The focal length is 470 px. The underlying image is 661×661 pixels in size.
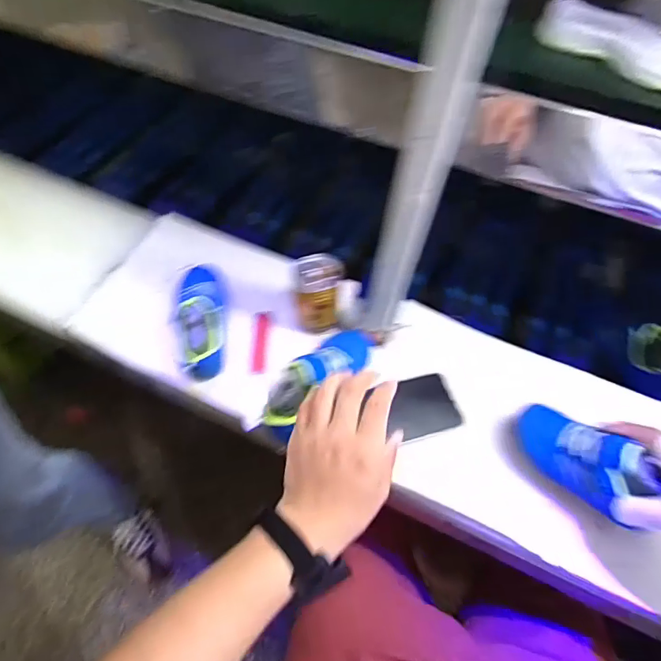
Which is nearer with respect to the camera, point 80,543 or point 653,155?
point 653,155

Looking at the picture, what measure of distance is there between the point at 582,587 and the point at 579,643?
0.12 m

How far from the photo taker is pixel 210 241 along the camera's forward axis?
712mm

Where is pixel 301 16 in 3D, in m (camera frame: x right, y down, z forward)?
(-0.039, -0.404, 0.613)

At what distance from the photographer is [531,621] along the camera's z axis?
1.886 ft

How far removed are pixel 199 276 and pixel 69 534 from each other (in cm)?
84.3

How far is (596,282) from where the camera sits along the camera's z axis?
0.76m

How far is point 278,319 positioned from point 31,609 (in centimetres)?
95.7

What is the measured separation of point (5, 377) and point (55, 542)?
1.483ft

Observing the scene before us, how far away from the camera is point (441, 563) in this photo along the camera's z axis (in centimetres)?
87.1

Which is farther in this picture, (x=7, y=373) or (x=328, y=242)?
(x=7, y=373)

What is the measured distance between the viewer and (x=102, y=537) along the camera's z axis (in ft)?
3.64

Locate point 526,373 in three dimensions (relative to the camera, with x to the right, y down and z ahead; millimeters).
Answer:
(258, 57, 631)

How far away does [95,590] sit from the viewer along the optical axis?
42.17 inches

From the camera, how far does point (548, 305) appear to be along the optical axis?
78.4 centimetres

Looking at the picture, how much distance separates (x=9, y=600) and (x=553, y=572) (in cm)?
116.0

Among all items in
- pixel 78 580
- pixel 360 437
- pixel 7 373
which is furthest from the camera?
pixel 7 373

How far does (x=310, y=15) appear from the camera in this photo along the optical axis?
0.61 m

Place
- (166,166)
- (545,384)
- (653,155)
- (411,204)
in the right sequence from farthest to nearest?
(166,166), (653,155), (545,384), (411,204)

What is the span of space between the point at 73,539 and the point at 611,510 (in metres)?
1.13

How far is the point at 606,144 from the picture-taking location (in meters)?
0.80

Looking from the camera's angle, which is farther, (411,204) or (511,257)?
(511,257)

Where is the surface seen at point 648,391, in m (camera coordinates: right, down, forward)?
(0.447, 0.087, 0.679)
